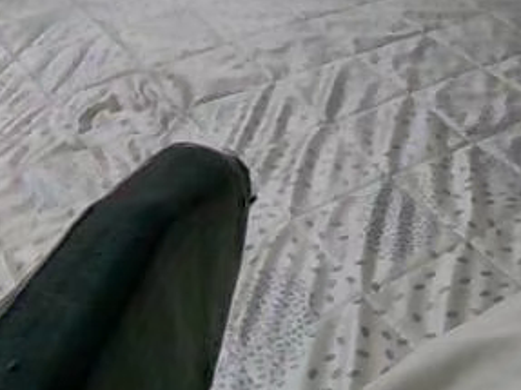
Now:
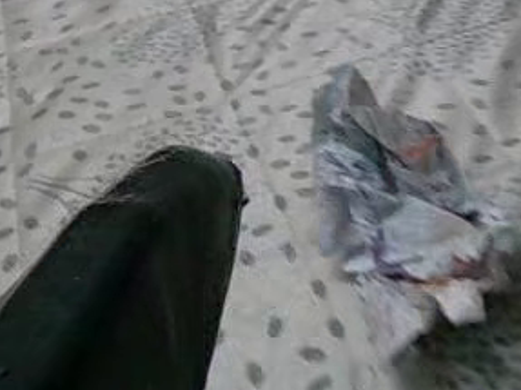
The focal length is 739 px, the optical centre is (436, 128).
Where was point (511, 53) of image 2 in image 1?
[314, 360]
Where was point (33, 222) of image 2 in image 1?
out of view
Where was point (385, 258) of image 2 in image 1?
out of view
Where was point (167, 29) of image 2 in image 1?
hidden
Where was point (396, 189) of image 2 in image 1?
out of view
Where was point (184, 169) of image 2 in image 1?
on the gripper
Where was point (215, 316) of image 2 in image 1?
on the gripper
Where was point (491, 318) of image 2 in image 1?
out of view
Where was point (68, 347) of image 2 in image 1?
on the gripper
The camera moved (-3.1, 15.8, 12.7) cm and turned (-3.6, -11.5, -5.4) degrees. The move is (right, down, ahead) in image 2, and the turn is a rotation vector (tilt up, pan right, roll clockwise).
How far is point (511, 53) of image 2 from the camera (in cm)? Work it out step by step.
In image 1: (314, 360)
Lens distortion: small
With the camera's turn undone = (314, 360) rotated by (3.6, 11.5, 5.4) degrees = (446, 302)
Disparity in y = 302 - 53 = 249 px
Pixels from centre = 302 - 128 = 174 px
Depth = (focal length × move down - pixels from centre × move ahead) / disparity = (739 × 15.8 - 174 × 12.7) / 249 = (11676.2 - 2209.8) / 249 = 9466.4 / 249 = 38.0 cm
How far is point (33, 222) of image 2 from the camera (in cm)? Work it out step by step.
In image 1: out of view, so can't triangulate
Depth ≈ 30.3 cm
